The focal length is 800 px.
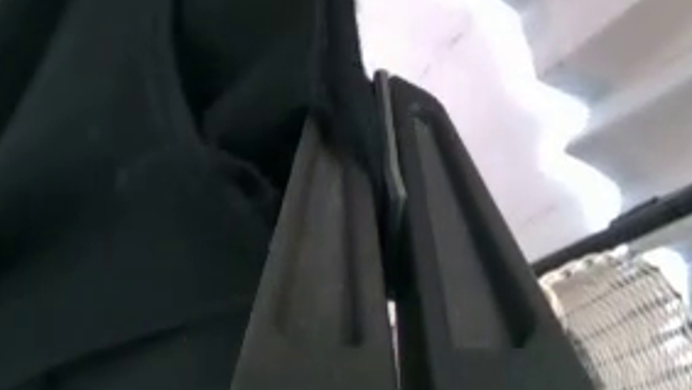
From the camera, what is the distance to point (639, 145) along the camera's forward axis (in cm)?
143.5

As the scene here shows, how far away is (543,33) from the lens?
1518 millimetres

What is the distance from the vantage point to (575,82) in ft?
4.966

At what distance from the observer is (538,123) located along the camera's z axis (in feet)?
4.926

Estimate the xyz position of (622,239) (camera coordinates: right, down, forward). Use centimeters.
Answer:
(28.7, 4.4, 85.1)

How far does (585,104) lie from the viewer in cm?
152.5

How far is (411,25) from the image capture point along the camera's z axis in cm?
145.9

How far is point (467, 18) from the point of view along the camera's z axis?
4.979ft

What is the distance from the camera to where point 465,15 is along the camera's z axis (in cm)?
151.7

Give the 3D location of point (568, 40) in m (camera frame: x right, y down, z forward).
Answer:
(0.410, -0.290, 1.475)

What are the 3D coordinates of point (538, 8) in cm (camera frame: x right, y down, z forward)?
(37.0, -36.3, 152.6)

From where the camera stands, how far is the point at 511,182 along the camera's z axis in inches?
56.32
